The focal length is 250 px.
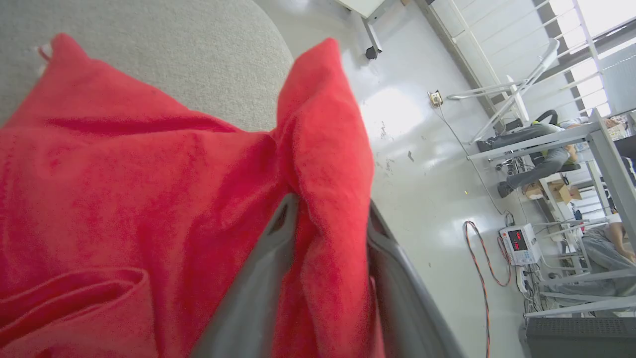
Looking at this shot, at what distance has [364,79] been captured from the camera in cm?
119.1

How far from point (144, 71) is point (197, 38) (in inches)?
2.52

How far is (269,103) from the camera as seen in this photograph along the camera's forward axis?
0.237m

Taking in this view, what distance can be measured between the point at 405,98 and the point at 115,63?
1478mm

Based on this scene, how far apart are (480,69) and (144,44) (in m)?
3.487

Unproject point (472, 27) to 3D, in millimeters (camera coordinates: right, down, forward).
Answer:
(1651, -1626, 2578)

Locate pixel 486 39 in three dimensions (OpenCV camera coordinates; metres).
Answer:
(1.811, -1.506, 2.592)

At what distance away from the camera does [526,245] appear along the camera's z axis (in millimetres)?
1681

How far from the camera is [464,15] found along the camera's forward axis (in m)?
2.547

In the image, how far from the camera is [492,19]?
2457 mm

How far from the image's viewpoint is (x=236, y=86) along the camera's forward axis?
0.213 m

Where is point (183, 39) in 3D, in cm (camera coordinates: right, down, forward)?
(-10.8, -11.2, 19.2)

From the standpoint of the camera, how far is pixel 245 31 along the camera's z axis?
255mm

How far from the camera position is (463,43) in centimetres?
268.1

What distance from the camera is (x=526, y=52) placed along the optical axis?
252.2 centimetres

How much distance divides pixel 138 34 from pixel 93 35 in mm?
28
